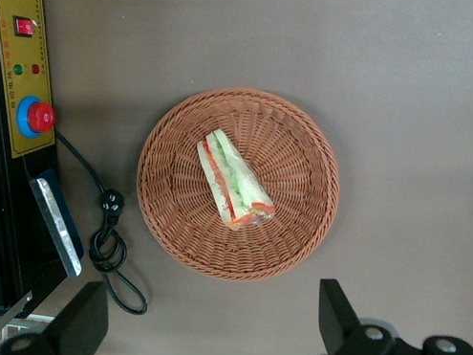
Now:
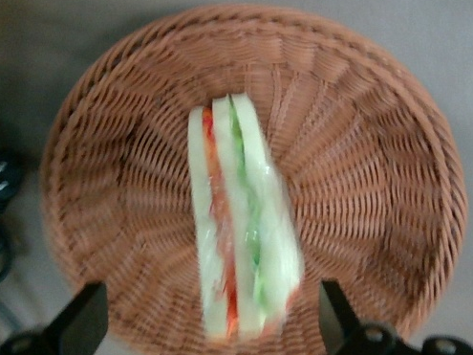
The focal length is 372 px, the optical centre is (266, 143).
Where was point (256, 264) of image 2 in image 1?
[237, 194]
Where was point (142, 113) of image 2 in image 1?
[175, 151]
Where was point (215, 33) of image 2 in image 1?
[197, 106]
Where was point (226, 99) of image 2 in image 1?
[211, 133]
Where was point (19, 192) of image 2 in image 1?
[122, 211]
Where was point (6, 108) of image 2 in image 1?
[107, 169]
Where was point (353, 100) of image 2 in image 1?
[271, 117]
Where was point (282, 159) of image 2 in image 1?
[245, 154]
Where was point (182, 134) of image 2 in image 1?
[196, 156]
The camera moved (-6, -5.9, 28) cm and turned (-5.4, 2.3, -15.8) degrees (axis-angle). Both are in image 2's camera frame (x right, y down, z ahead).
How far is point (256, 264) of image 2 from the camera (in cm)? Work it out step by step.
Same point in image 1: (237, 194)
Lens distortion: small
Without the rotation = (237, 194) rotated by (5.4, -2.3, 15.8) degrees = (214, 147)
Disparity in y = 147 - 264 = -117 px
Pixels from centre = 147 - 143 = 4 px
Depth = (focal length * move down - pixels from centre * move ahead) / disparity = (372 * (-5.9) - 4 * 28) / (-117) = (-2194.8 - 112) / (-117) = -2306.8 / (-117) = 19.7 cm
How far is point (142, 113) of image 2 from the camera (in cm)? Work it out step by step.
Same point in image 1: (175, 151)
Lens distortion: small
Without the rotation = (175, 151) rotated by (5.4, -2.3, 15.8) degrees = (165, 89)
Disparity in y = 89 - 113 = -24 px
Pixels from centre = 89 - 143 = -54 px
Depth = (focal length * move down - pixels from centre * move ahead) / disparity = (372 * (-5.9) - (-54) * 28) / (-24) = (-2194.8 - (-1512)) / (-24) = -682.8 / (-24) = 28.4 cm
